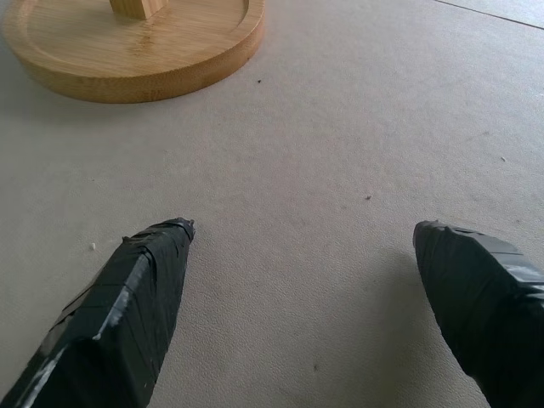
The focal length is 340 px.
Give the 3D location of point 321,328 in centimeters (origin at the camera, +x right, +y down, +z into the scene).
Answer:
(1.5, 3.4, 9.2)

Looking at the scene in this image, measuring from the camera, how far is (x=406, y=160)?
0.131 meters

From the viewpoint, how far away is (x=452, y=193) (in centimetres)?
12.1

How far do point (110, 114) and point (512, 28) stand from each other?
9.16 inches

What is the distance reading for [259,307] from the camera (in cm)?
9.5

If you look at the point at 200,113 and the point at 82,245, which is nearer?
the point at 82,245

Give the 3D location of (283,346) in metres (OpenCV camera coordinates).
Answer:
(0.004, 0.038, 0.089)

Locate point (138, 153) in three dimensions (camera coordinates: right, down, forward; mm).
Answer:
(-51, -20, 132)

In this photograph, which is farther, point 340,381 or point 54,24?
point 54,24

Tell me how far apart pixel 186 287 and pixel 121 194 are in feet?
0.149

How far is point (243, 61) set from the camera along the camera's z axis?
0.166 metres

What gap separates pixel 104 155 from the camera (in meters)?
0.131

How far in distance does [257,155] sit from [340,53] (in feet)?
0.288

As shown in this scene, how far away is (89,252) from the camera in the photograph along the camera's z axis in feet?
0.345

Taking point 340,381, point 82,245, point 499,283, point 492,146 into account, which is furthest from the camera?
point 492,146

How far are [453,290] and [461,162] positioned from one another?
7.3 centimetres

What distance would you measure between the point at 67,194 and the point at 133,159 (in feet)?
0.086

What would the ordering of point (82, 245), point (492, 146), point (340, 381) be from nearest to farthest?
point (340, 381) < point (82, 245) < point (492, 146)

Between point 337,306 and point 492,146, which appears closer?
point 337,306

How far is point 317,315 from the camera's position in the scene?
0.094m

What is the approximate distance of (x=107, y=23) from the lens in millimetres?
167

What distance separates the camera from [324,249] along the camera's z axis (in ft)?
0.351

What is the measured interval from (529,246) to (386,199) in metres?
0.047
